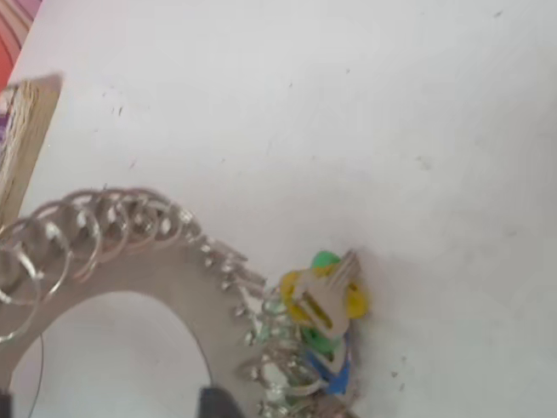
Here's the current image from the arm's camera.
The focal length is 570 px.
The estimated depth of point column 127, row 122 from the camera is 44.7 centimeters.
The camera sees point column 204, row 417 at a depth of 10.2 centimeters.
Along the camera's viewing axis, point column 438, row 243 is 26.8 centimeters out.
